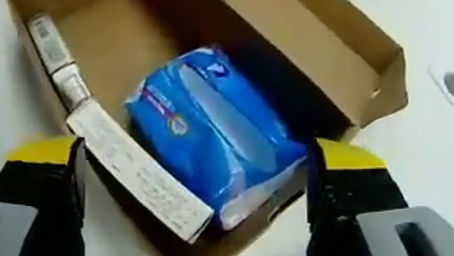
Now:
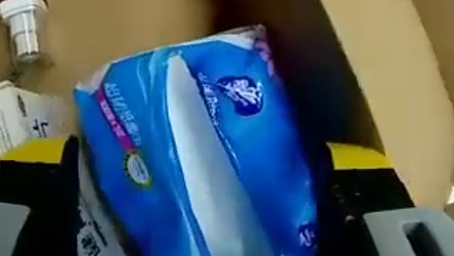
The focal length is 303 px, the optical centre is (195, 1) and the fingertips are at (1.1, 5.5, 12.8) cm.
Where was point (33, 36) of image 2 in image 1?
[83, 88]
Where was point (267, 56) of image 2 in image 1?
[223, 53]
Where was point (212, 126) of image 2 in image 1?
[211, 89]
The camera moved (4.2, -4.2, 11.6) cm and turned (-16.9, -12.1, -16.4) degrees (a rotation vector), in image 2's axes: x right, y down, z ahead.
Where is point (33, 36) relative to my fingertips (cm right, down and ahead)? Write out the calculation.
In image 1: (83, 88)
Lens distortion: large, but it has little effect on this depth
Corrected for the turn = (83, 88) rotated by (16.9, 12.1, 16.4) degrees = (147, -28)
Disparity in x = 147 − 33 = 114 px
Pixels from centre = 147 − 195 = -48 px
Depth = (focal length × move right − pixels from centre × move ahead) ÷ disparity = (303 × 4.2 − (-48) × 11.6) ÷ 114 = (1272.6 − (-556.8)) ÷ 114 = 1829.4 ÷ 114 = 16.0 cm
Right of the camera ≈ -9.5 cm
Down from the camera ≈ 2.1 cm
From the fingertips = (right, down, depth) − fingertips = (-9.5, 2.1, 16.0) − (1.1, 5.5, 12.8) = (-10.6, -3.4, 3.2) cm
If I closed now, would that point be between the fingertips? no
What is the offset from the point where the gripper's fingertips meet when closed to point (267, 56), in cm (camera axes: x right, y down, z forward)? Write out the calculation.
In image 1: (223, 53)
Lens distortion: small
Corrected for the turn = (223, 53) rotated by (16.9, 12.1, 16.4) degrees = (285, -21)
Disparity in y = -21 − 56 = -77 px
Pixels from centre = -21 − 1 = -22 px
Depth = (focal length × move down − pixels from centre × move ahead) ÷ disparity = (303 × (-4.2) − (-22) × 11.6) ÷ (-77) = (-1272.6 − (-255.2)) ÷ (-77) = -1017.4 ÷ (-77) = 13.2 cm
Right of the camera ≈ 3.3 cm
Down from the camera ≈ 2.5 cm
From the fingertips = (right, down, depth) − fingertips = (3.3, 2.5, 13.2) − (1.1, 5.5, 12.8) = (2.2, -3.0, 0.4) cm
If I closed now, would that point be between the fingertips? no
